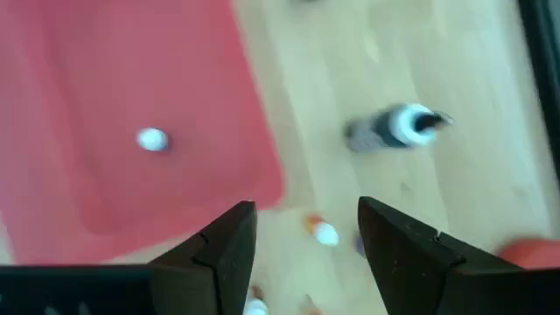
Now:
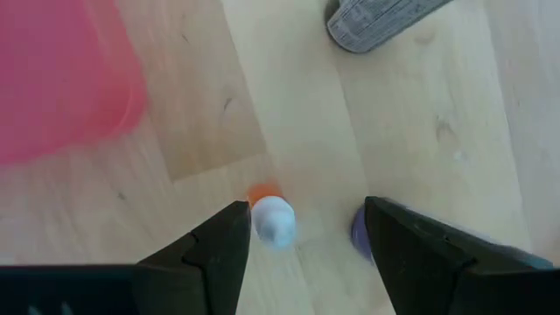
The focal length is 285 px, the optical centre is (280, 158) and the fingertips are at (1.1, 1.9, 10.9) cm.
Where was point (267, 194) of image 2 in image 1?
[318, 221]
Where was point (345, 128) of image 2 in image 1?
[354, 188]
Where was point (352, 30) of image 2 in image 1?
[358, 146]
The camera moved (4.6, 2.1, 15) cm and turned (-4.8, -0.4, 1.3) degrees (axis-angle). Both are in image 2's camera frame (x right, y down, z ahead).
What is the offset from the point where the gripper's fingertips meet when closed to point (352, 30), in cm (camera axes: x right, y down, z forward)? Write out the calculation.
In image 1: (358, 146)
Lens distortion: small
Corrected for the turn = (358, 146) rotated by (4.8, 0.4, -1.3) degrees = (360, 120)
Disparity in y = 120 - 30 = 90 px
Pixels from centre = 120 - 158 = -38 px
Depth = (focal length * move down - pixels from centre * move ahead) / disparity = (285 * 2.1 - (-38) * 15) / 90 = (598.5 - (-570)) / 90 = 1168.5 / 90 = 13.0 cm
Right of the camera = (x - centre x) * depth / focal length = (352 - 280) * 13.0 / 285 = 3.3 cm
Down from the camera = (y - centre y) * depth / focal length = (30 - 158) * 13.0 / 285 = -5.8 cm
From the fingertips = (right, down, depth) - fingertips = (3.3, -5.8, 13.0) - (1.1, 1.9, 10.9) = (2.2, -7.7, 2.1) cm
Between the fingers? no
